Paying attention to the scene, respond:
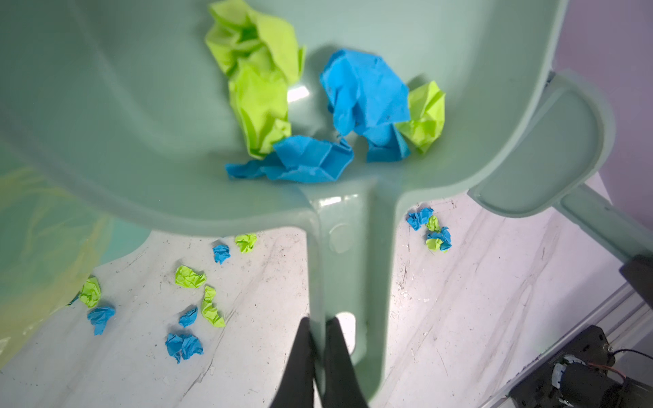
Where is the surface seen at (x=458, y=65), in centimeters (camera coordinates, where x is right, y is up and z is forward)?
(5.1, 4.7, 8.5)

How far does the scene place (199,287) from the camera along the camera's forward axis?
0.995ft

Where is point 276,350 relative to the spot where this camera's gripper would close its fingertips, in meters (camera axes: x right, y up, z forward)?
(-0.060, -0.140, 0.222)

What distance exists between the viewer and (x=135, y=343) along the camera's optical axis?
0.949 ft

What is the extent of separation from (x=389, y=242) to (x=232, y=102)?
0.06m

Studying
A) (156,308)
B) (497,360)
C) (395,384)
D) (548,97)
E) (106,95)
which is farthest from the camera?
(497,360)

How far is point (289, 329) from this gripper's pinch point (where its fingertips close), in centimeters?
25.7

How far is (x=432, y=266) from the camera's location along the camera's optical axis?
0.36 metres

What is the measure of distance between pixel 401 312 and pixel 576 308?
1.072 feet

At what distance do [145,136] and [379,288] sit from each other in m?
0.09

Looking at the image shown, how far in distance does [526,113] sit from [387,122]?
0.04 m

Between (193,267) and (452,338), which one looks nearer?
(193,267)

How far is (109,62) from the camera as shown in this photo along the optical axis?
0.06 m

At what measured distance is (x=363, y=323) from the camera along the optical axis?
88 millimetres

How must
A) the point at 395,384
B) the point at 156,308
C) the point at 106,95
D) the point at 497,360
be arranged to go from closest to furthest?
the point at 106,95
the point at 156,308
the point at 395,384
the point at 497,360

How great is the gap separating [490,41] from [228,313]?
351 mm

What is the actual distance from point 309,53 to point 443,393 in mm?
467

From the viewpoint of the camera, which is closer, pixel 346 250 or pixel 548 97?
pixel 346 250

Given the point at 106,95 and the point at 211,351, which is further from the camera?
the point at 211,351

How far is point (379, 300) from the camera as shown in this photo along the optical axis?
0.08 metres

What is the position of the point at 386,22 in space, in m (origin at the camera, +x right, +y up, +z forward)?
(0.022, 0.055, 0.076)

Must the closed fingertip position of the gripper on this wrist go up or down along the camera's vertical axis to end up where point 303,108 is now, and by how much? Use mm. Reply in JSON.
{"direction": "up", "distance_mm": 81}

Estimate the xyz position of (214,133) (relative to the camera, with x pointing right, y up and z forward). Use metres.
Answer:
(-0.035, 0.021, 0.075)

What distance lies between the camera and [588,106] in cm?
13.4

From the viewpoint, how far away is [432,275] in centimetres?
35.7

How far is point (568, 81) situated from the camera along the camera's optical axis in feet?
0.45

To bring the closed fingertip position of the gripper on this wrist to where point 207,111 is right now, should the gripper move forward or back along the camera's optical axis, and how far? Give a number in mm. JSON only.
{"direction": "back", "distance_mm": 21}
